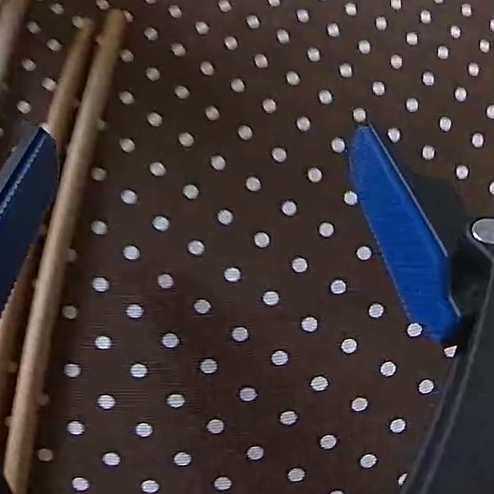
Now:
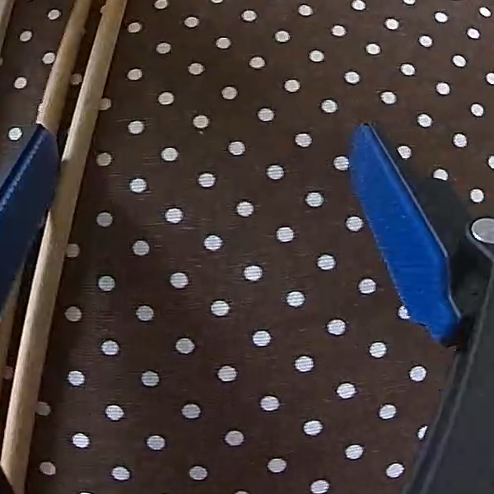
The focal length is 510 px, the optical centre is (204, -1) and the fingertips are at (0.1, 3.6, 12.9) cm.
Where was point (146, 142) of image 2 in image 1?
[137, 158]
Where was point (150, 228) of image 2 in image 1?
[140, 234]
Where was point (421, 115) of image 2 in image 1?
[391, 130]
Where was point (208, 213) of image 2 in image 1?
[192, 221]
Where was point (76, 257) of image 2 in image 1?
[74, 261]
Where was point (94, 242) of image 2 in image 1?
[90, 248]
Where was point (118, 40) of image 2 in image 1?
[114, 68]
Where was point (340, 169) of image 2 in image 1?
[315, 181]
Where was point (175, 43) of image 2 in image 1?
[164, 69]
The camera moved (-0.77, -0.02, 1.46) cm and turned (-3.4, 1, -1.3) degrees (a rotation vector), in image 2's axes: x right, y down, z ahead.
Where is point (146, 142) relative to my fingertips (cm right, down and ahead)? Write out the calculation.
In image 1: (137, 158)
Lens distortion: small
Without the rotation = (137, 158) rotated by (3.4, -1, 1.3) degrees = (126, 124)
Parallax in x = 126 - 146 = -20 px
Pixels from centre = 126 - 204 = -78 px
Depth = (focal length × move right - pixels from centre × move ahead) / parallax = (510 × (-0.77) - (-78) × 1.46) / (-20) = (-392.7 - (-113.88)) / (-20) = -278.82 / (-20) = 13.9 cm
Right of the camera = (x - centre x) × depth / focal length = (146 - 204) × 13.9 / 510 = -1.6 cm
Down from the camera = (y - centre y) × depth / focal length = (142 - (-1)) × 13.9 / 510 = 3.9 cm
Offset = (right, down, depth) - fingertips = (-1.6, 3.9, 13.9) - (0.1, 3.6, 12.9) = (-1.7, 0.3, 1.0) cm
Would the fingertips close on that exact spot? maybe
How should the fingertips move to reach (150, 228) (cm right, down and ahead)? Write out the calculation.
In image 1: (140, 234)
Lens distortion: too large to triangulate
Depth by eye ≈ 11.5 cm
Right of the camera ≈ -1.3 cm
Down from the camera ≈ 5.6 cm
Offset = (right, down, depth) - fingertips = (-1.3, 5.6, 11.5) - (0.1, 3.6, 12.9) = (-1.4, 2.0, -1.4) cm
Would the fingertips close on that exact spot? maybe
